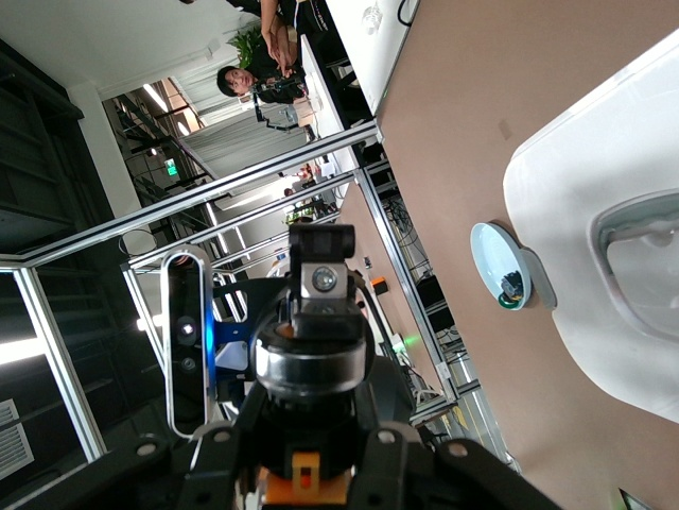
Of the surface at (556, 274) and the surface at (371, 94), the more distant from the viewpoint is the surface at (371, 94).
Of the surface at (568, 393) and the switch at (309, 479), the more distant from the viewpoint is the surface at (568, 393).
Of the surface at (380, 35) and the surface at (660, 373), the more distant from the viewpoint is the surface at (380, 35).
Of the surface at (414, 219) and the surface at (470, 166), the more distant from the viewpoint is the surface at (414, 219).
